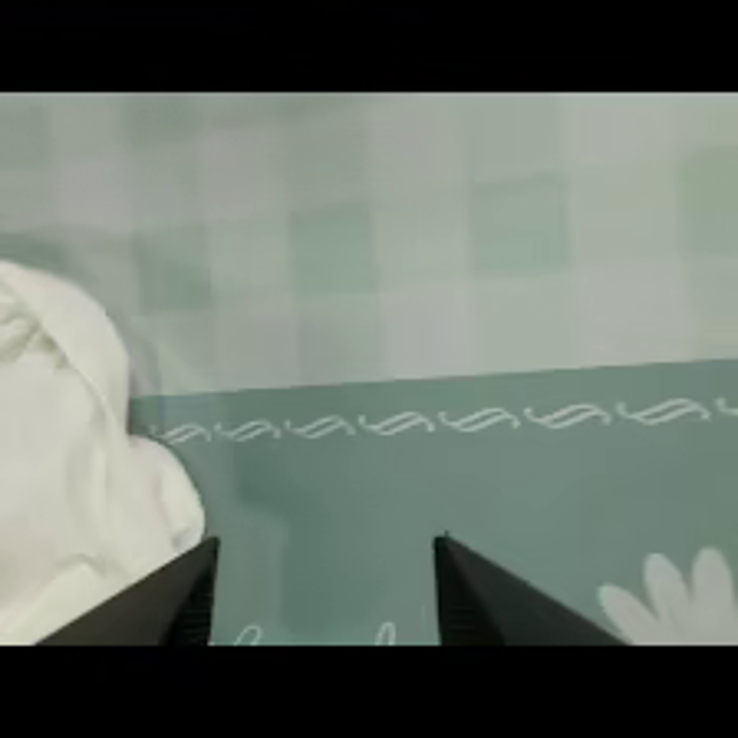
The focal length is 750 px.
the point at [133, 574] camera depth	370 millimeters
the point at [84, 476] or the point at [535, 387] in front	the point at [535, 387]
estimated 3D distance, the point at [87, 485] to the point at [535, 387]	222 millimeters
